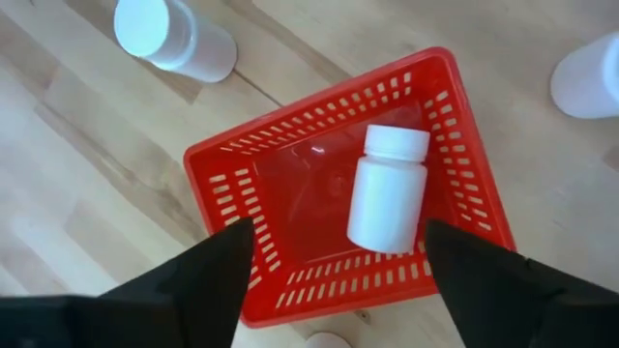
which is bigger between the bottle seen at column 392, row 172 and the cap seen at column 397, row 143
=> For the bottle seen at column 392, row 172 versus the cap seen at column 397, row 143, the larger object is the bottle.
Which is farther out, the bottle seen at column 392, row 172 or the basket?
=> Out of the bottle seen at column 392, row 172 and the basket, the one further from the camera is the basket.
How wide is the bottle seen at column 392, row 172 where the fingers would close on it?
=> Side to side, the width of the bottle seen at column 392, row 172 is about 0.039 m.
Looking at the cap seen at column 397, row 143, how wide is it?
=> For the cap seen at column 397, row 143, the width is 0.016 m.
